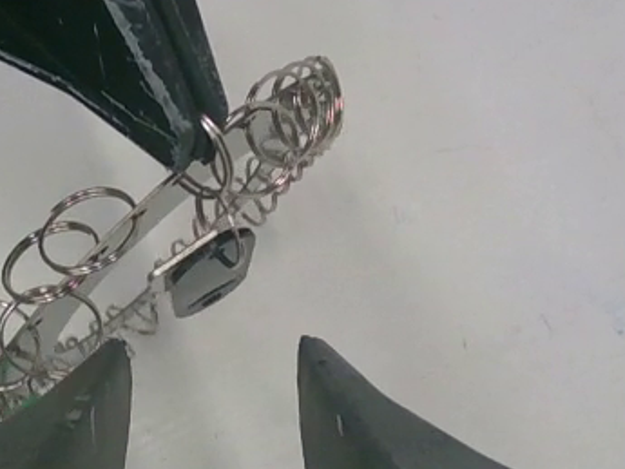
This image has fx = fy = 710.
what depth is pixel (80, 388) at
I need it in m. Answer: 0.108 metres.
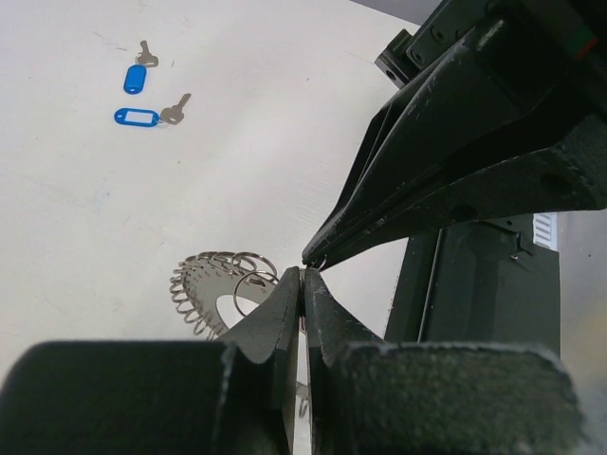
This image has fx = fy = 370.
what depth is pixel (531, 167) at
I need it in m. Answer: 0.096 metres.
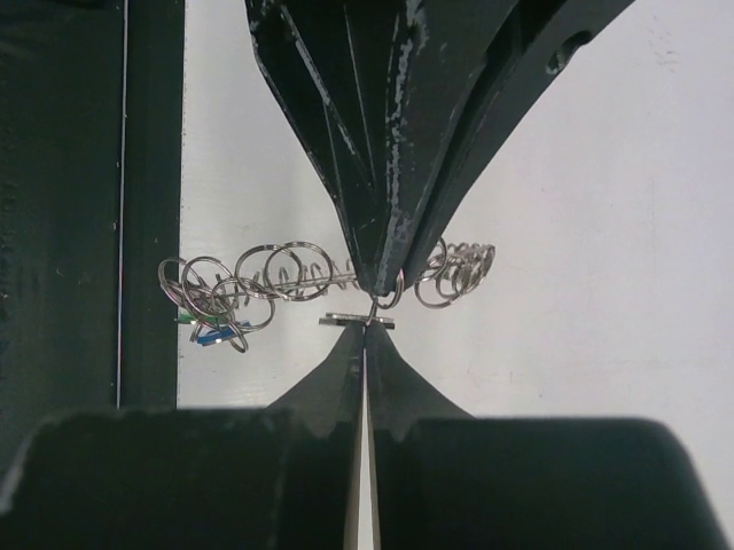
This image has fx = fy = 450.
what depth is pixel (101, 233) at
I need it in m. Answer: 0.284 metres.
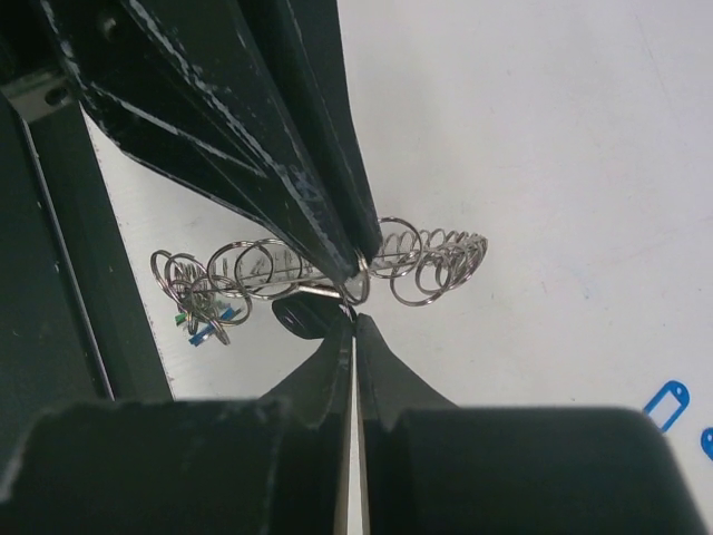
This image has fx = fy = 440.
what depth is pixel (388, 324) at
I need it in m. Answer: 0.297 metres.
